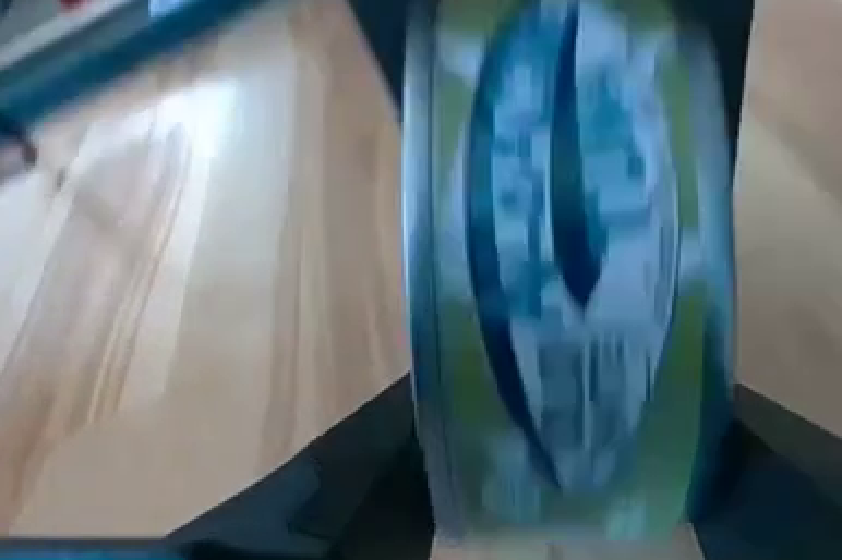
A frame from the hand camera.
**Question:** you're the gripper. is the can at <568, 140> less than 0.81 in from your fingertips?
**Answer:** no

